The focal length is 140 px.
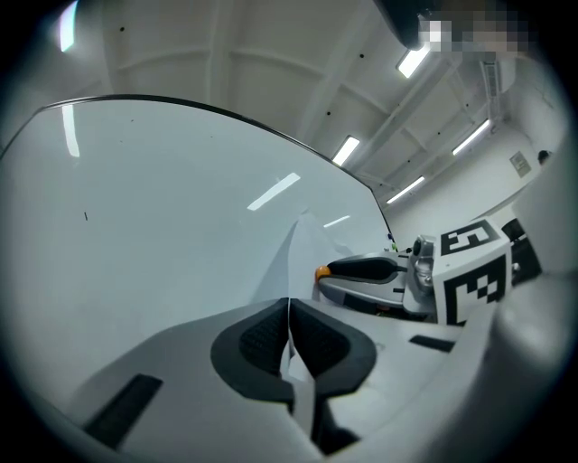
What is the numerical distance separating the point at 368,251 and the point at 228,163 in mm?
343

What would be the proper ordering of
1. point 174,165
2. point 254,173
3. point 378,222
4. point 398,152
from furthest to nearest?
point 398,152
point 378,222
point 254,173
point 174,165

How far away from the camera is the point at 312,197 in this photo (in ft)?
0.853

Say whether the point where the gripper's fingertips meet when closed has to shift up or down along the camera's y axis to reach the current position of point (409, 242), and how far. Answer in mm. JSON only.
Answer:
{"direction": "down", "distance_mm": 397}

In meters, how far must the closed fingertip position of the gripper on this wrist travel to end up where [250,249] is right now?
0.071

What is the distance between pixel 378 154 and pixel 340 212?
360.1 centimetres

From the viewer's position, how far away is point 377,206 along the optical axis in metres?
0.558

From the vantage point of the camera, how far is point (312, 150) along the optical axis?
0.382 metres

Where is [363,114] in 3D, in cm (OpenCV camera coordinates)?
(142.1, -222.6, 193.5)

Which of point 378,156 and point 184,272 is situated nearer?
point 184,272

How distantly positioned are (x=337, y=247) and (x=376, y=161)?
12.579 ft

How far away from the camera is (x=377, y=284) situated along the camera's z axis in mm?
122

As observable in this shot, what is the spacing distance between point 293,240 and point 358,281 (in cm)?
9.7

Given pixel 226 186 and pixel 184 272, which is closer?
pixel 184 272

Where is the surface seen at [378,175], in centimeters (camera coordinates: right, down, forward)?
(263.5, -161.5, 342.1)

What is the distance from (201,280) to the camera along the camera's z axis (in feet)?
0.352

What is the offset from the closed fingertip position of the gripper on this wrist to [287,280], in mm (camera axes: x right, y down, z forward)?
(-10, 6, 46)

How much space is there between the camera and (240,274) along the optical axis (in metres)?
0.130

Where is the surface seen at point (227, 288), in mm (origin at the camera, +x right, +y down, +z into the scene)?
(-58, 54, 117)

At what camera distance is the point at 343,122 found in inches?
84.06

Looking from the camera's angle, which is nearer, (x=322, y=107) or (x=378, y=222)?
(x=378, y=222)

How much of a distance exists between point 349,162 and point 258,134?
350.1 cm

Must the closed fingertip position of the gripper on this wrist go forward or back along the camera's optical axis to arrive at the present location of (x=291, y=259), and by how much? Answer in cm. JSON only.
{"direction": "forward", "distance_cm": 6.1}

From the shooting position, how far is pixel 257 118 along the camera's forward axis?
6.538ft

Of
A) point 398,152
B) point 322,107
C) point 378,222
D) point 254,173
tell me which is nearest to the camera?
point 254,173

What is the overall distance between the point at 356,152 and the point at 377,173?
42.15 inches

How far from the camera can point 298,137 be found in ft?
7.670
